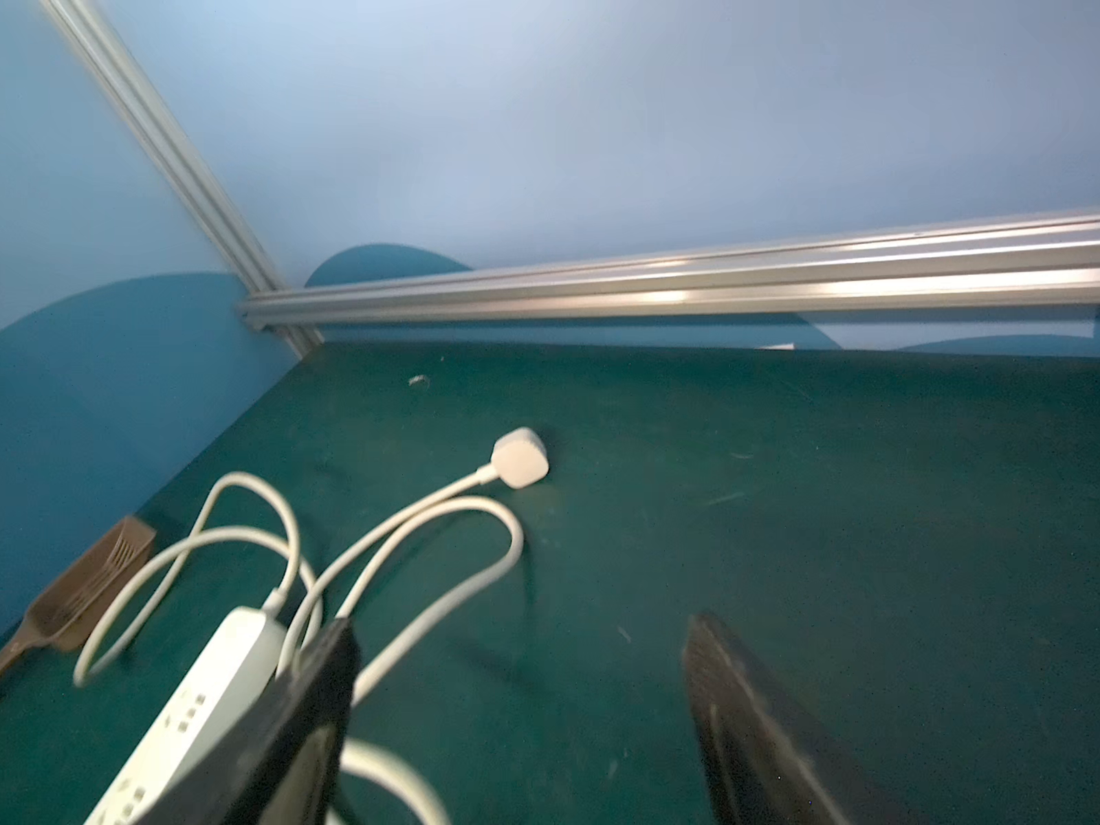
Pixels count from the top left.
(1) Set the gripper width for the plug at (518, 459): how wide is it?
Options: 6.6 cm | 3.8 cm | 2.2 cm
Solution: 3.8 cm
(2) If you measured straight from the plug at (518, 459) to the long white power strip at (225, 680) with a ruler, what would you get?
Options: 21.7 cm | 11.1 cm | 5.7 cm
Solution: 21.7 cm
